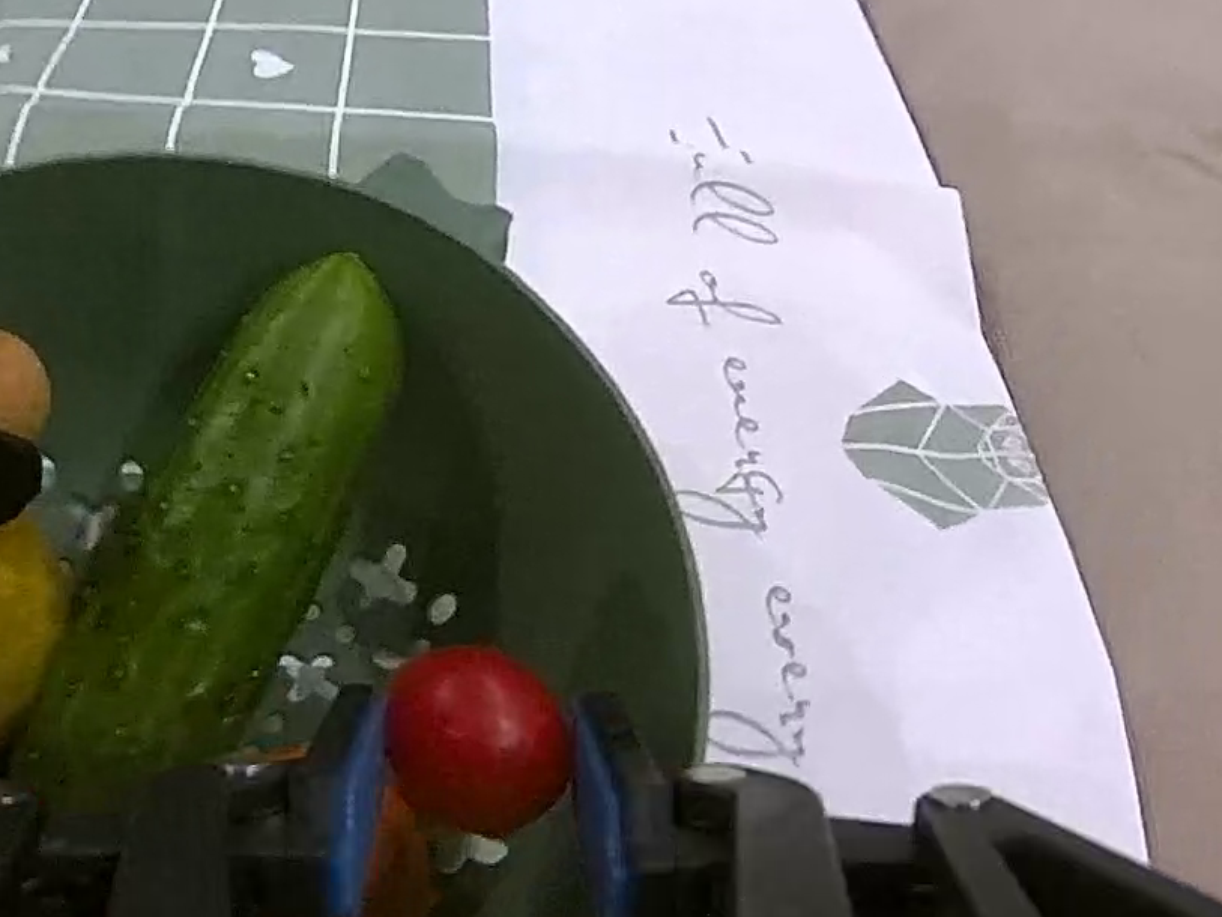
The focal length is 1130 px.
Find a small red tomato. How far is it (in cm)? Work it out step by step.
Location: (478, 744)
Endpoints: (478, 647), (478, 835)
Span in pixels = 835 − 647 = 188 px
Actual span ≈ 2.5 cm
Distance from the camera = focal length × actual span / span in pixels = 1130 × 2.5 / 188 = 15.0 cm
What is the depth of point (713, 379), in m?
0.296
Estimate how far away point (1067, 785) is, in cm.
23.6
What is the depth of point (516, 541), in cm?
21.5
